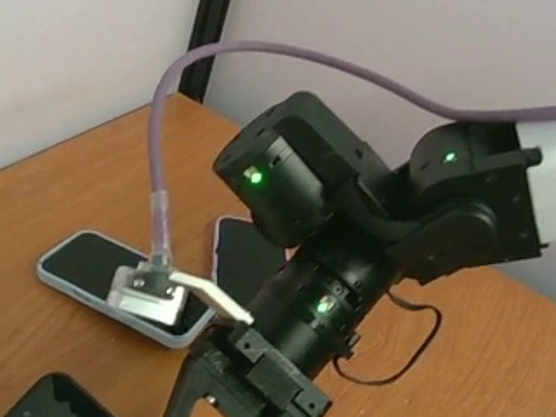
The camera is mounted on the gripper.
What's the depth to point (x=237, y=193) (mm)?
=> 379
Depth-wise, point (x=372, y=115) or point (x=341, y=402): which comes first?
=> point (x=341, y=402)
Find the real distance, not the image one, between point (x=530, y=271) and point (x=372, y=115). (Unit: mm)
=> 276
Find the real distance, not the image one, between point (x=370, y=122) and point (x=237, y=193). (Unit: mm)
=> 515
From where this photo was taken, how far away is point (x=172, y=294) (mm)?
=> 371
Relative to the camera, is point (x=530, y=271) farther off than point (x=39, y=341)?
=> Yes.
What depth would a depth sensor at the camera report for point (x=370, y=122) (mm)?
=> 864
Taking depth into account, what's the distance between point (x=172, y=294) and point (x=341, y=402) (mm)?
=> 255
